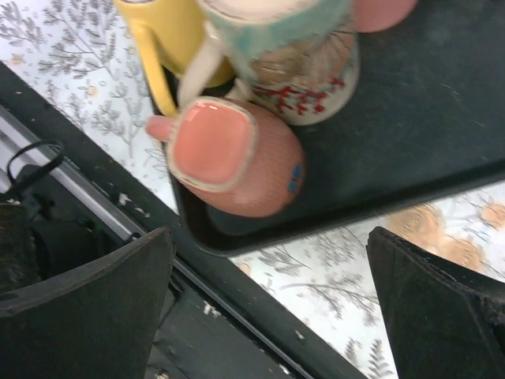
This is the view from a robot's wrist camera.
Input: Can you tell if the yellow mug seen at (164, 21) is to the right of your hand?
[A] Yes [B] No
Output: B
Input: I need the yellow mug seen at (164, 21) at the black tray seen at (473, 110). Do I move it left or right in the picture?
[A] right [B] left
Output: A
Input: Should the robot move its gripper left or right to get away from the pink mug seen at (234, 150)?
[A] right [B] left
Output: A
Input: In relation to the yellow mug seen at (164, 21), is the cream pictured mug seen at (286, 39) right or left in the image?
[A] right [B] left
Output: A
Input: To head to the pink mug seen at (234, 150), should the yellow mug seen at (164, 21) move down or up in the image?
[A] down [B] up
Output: A
